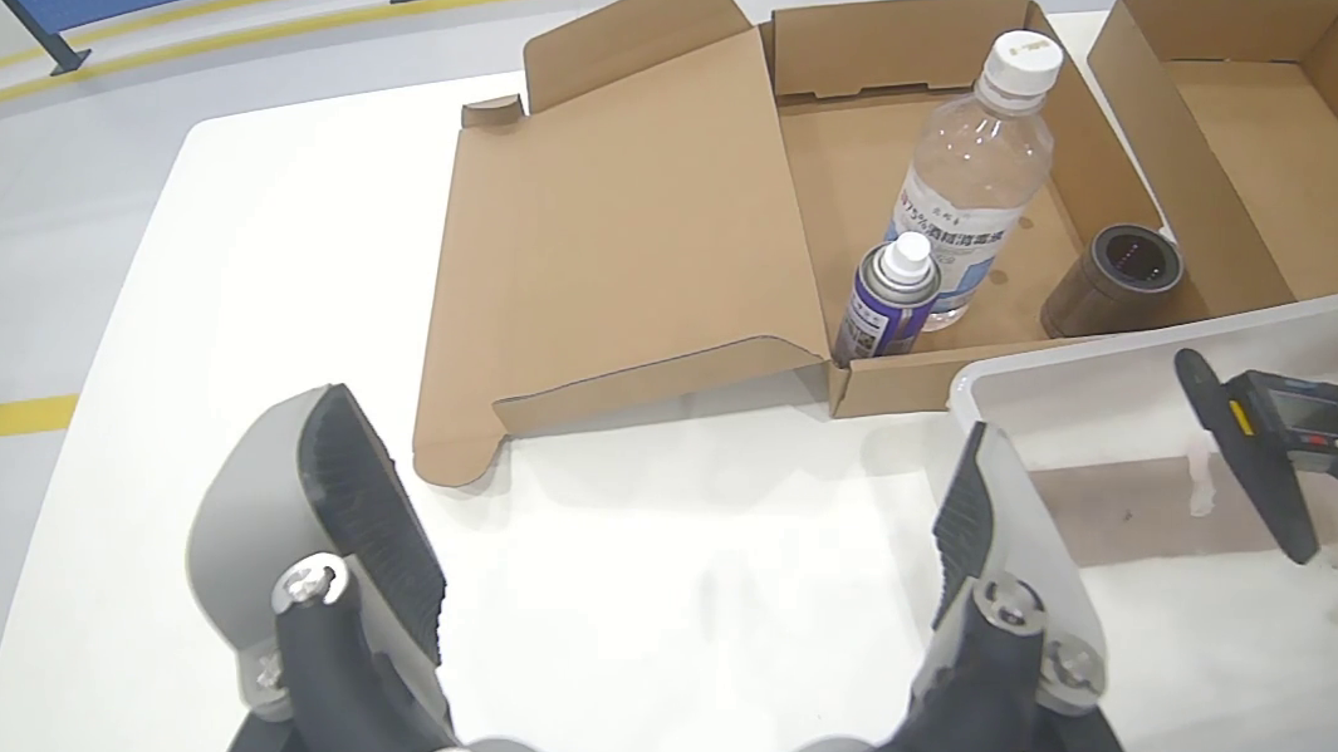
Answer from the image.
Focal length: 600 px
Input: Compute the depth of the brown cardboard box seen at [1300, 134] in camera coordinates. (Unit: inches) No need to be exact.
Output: 18 in.
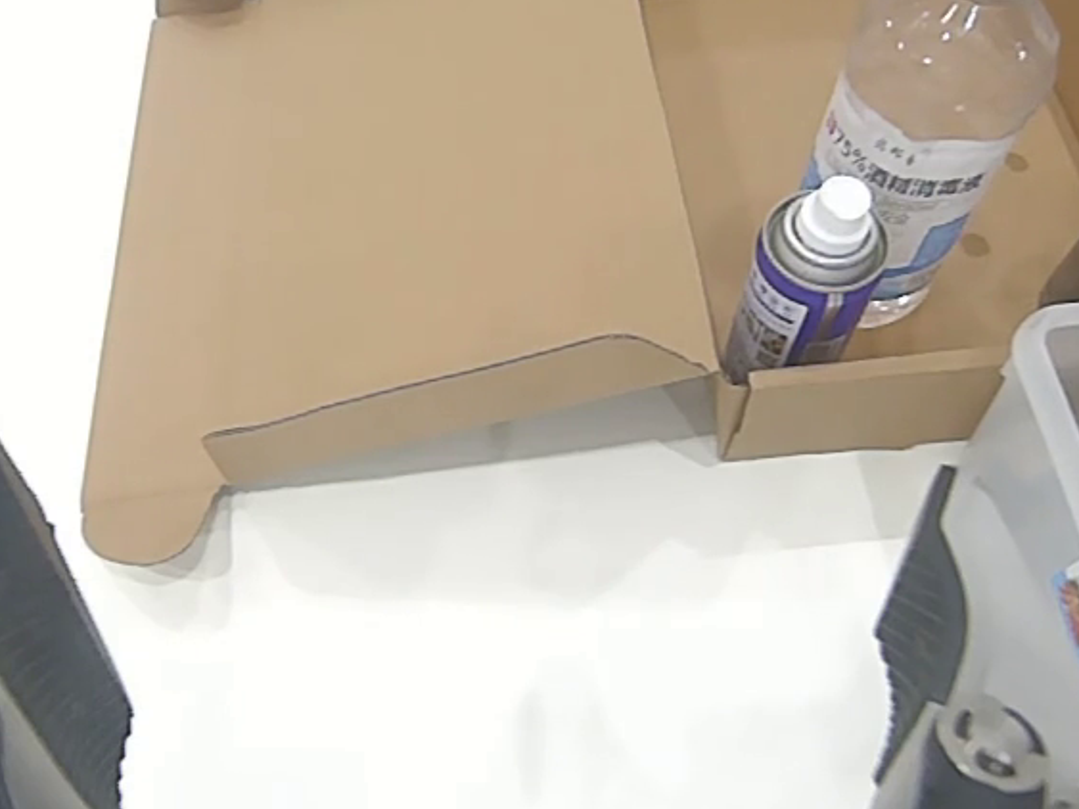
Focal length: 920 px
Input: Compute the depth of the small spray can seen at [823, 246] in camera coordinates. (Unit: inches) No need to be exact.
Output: 12 in.
